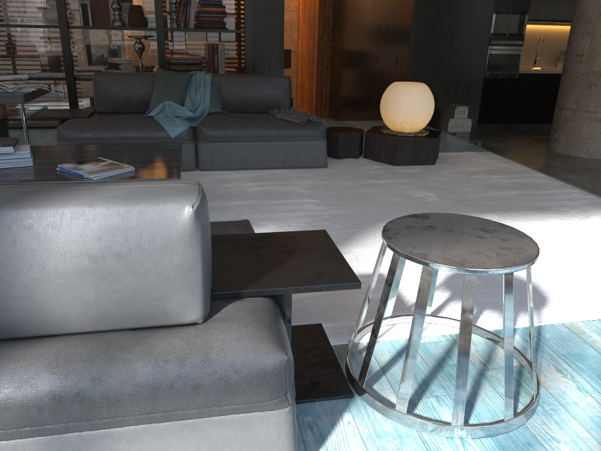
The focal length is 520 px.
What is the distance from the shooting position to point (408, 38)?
20.0 feet

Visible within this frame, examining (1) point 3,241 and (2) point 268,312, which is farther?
(2) point 268,312

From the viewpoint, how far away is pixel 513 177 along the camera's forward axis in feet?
13.5

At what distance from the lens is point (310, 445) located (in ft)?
4.59

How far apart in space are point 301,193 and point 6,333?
2522 mm

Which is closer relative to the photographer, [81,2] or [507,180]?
[507,180]

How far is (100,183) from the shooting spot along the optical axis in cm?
125

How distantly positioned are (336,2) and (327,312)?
8126 millimetres

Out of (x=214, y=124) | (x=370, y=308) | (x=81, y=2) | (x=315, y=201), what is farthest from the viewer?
(x=81, y=2)

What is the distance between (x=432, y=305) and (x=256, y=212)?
1376 mm

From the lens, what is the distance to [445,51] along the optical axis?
6165mm

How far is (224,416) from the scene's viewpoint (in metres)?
1.17

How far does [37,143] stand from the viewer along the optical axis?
4.89 meters

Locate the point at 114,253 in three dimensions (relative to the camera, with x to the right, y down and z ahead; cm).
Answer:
(-41, 6, 114)

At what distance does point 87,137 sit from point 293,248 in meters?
2.73

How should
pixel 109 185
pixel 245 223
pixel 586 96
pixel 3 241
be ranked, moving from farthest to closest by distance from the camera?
pixel 586 96
pixel 245 223
pixel 109 185
pixel 3 241

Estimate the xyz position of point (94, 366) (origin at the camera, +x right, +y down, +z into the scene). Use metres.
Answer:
(-0.44, 0.30, 1.11)

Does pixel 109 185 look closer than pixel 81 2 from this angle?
Yes

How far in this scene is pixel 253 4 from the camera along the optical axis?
18.1 feet

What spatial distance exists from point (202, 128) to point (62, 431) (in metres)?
3.09

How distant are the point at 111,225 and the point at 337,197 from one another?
8.03 feet

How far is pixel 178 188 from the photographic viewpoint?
4.01 feet

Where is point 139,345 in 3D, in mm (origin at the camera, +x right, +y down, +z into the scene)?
(-357, 264, 1152)
